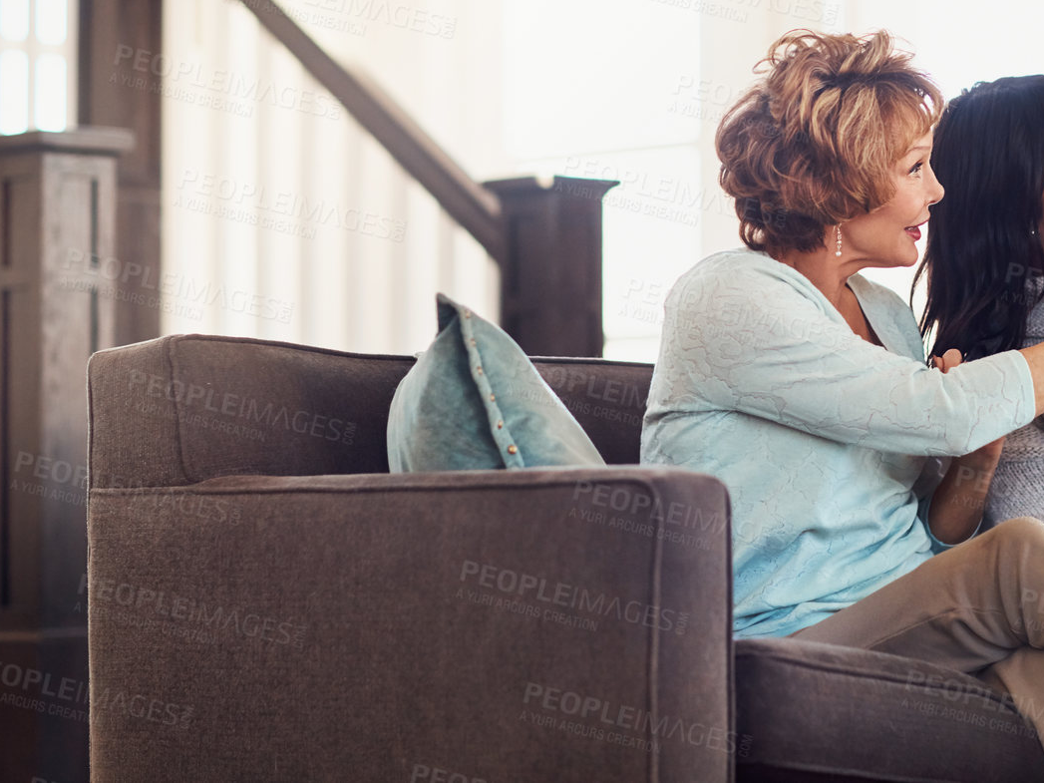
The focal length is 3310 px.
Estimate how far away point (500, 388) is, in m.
3.247
